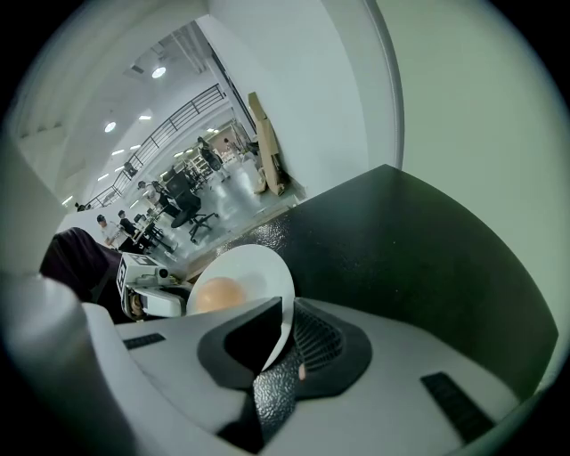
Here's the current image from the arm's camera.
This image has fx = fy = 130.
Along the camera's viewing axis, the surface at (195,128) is 14.2 ft out.
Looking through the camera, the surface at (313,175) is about 3.2 ft away.
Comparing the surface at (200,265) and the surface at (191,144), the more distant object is the surface at (191,144).
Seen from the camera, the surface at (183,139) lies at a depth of 14.6 ft.
